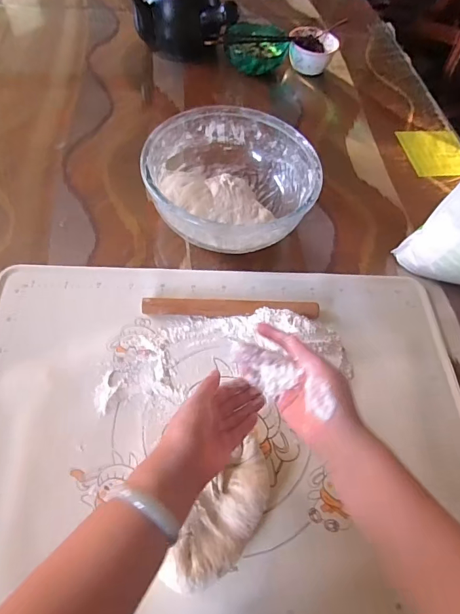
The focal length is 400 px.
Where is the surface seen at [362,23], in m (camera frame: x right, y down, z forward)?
(0.362, -0.771, 1.083)

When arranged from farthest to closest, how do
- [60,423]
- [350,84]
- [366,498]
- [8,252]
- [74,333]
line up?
[350,84], [8,252], [74,333], [60,423], [366,498]

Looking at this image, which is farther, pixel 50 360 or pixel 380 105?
pixel 380 105

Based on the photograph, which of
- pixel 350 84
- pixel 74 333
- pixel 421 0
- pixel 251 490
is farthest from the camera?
pixel 421 0

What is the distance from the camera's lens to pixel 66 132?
2.611 ft

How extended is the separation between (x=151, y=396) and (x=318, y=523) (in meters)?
0.264

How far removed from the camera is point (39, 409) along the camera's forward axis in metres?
0.514

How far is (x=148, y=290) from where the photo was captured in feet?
2.068

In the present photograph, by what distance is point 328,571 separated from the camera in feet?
1.516

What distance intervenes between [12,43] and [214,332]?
85.9cm

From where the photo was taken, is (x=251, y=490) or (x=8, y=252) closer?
(x=251, y=490)

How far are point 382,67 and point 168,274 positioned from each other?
0.843 m

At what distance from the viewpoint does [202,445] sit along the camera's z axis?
35.9 cm

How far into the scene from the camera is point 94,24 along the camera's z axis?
1000mm

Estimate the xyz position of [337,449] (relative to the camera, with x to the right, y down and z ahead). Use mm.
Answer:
(95, 125, 351)

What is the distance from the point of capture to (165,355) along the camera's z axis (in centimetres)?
57.2

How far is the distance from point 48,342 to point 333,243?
1.658 feet

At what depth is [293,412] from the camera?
397mm

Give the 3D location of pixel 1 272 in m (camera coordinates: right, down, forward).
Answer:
(-0.348, -0.052, 0.606)

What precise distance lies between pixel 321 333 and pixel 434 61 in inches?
69.79

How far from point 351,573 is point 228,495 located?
6.58 inches

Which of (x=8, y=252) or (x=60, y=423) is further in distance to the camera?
(x=8, y=252)

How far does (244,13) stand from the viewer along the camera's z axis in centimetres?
112.8
